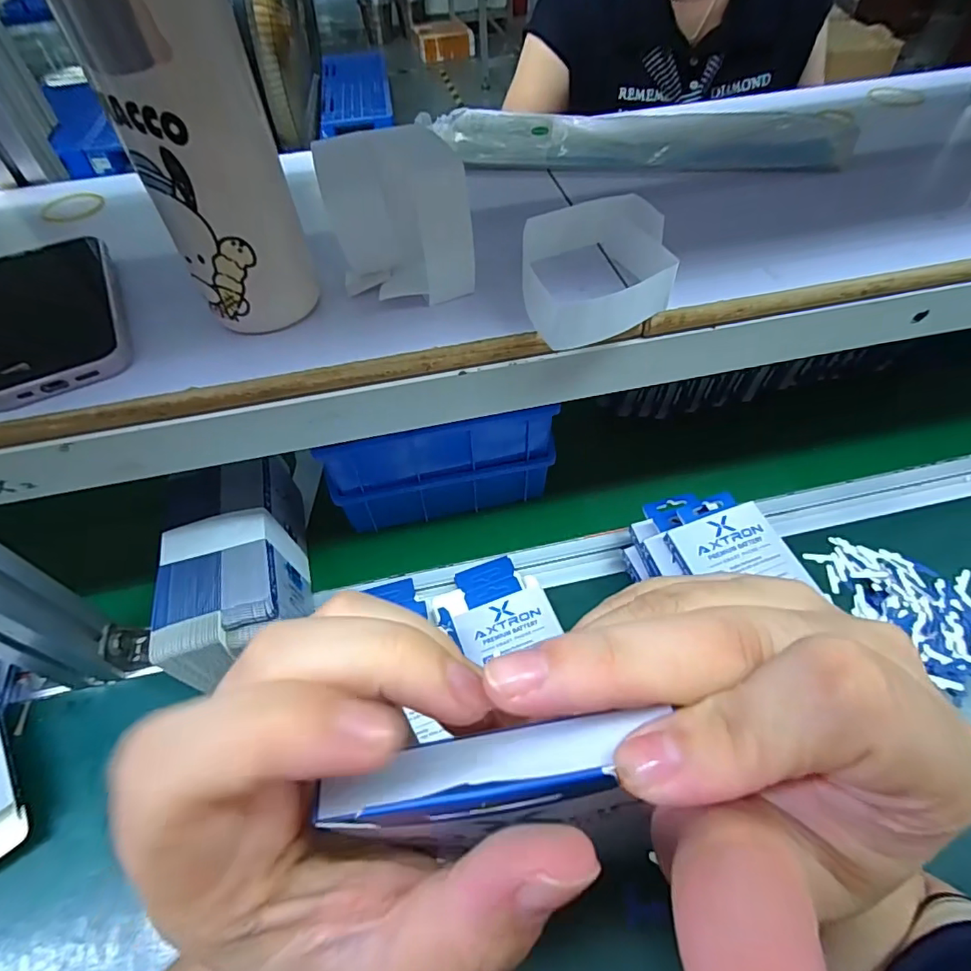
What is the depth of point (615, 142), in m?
0.415
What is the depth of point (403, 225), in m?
0.272
